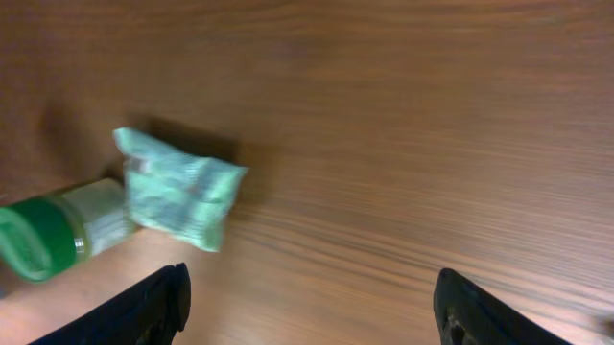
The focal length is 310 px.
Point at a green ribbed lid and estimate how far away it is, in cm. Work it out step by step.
Location: (36, 240)
Edge pixels: (23, 201), (47, 278)
Span in pixels = sqrt((47 - 23)^2 + (278 - 201)^2) = 81 px
Real span ≈ 6.3 cm
Distance from the camera = focal length * real span / span in pixels = 310 * 6.3 / 81 = 24.1 cm
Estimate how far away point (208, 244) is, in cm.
23.0
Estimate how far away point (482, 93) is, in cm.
16.9
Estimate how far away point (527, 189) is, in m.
0.17
